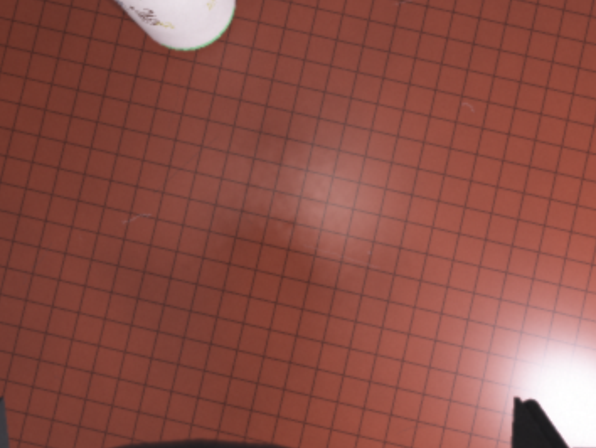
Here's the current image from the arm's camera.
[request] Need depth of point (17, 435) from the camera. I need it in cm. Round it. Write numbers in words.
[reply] Forty centimetres.
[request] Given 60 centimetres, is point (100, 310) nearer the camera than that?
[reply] Yes.
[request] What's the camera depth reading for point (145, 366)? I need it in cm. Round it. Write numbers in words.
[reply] Thirty-nine centimetres.
